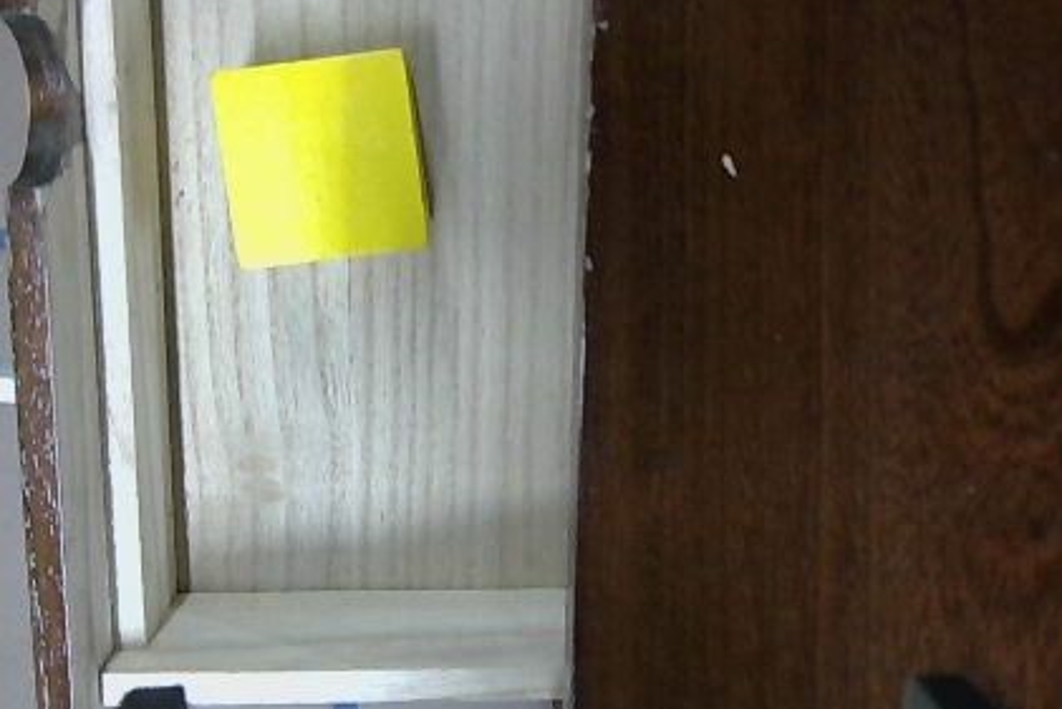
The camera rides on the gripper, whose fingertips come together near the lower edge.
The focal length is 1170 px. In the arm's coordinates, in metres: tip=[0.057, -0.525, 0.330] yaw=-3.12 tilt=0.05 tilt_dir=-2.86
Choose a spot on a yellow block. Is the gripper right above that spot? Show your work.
Yellow block: pixel (316, 132)
Going straight down, the gripper lands at: (463, 412)
Gap right in the image ≈ -0.038 m
Gap up in the image ≈ 0.084 m
Image right, in the arm's axes = (cos(yaw), sin(yaw)) = (cos(-3.12), sin(-3.12)) = (-1.000, -0.022)
Image up, in the arm's axes = (-sin(yaw), cos(yaw)) = (0.022, -1.000)
Move = gap right × image right + gap up × image up = -0.038 × (-1.000, -0.022) + 0.084 × (0.022, -1.000) = (0.040, -0.083) m
Goal = tip + move = (0.057, -0.525) + (0.040, -0.083) = (0.097, -0.608) m
Distance to move = √(0.040² + (-0.083)²) = 0.092 m
Lined up (within 0.02 m)? 0.092 ≥ 0.02, so no
